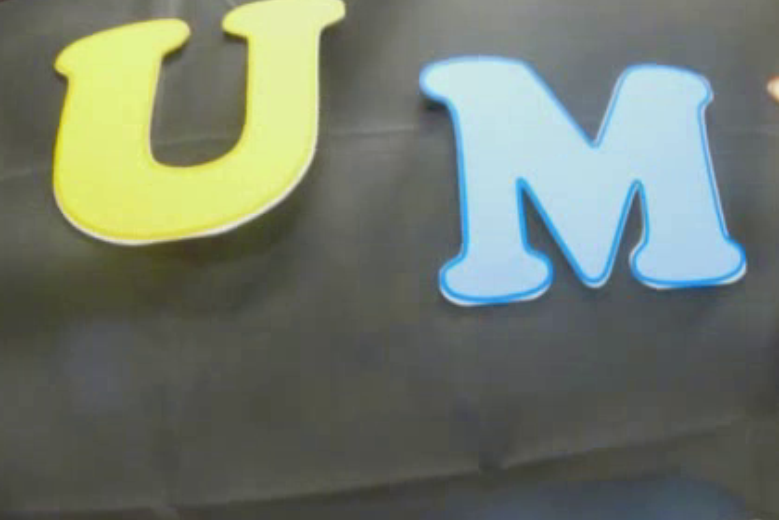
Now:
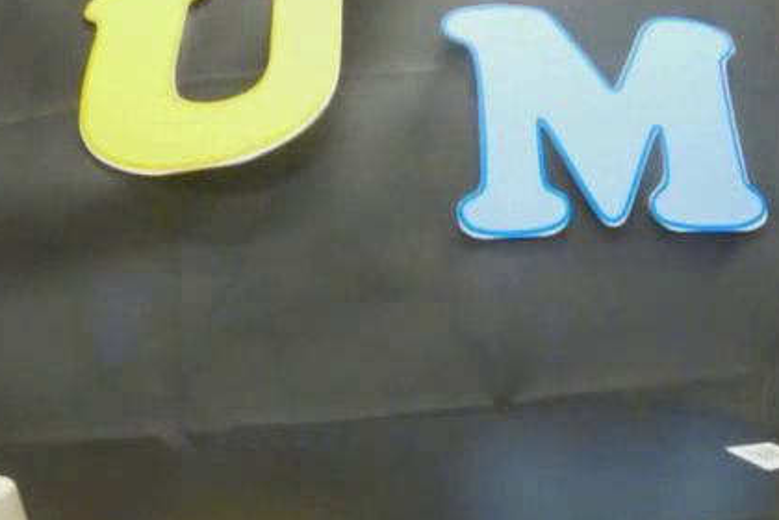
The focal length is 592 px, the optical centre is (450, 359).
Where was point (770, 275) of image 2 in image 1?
[749, 326]
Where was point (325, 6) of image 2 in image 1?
[301, 62]
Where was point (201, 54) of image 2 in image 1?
[176, 114]
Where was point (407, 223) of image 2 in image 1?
[389, 290]
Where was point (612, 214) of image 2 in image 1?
[594, 275]
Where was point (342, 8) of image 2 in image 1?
[318, 64]
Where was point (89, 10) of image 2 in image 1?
[61, 61]
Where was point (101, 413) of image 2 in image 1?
[89, 482]
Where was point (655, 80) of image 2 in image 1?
[634, 133]
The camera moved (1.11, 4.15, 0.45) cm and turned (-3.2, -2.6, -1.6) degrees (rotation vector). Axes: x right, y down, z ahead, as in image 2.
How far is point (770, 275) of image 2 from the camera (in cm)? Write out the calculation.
In image 1: (749, 326)
Lens distortion: too large to triangulate
Estimated depth ~ 60.0 cm
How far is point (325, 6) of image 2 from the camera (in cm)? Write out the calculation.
In image 1: (301, 62)
Lens distortion: too large to triangulate
Estimated depth ~ 55.0 cm
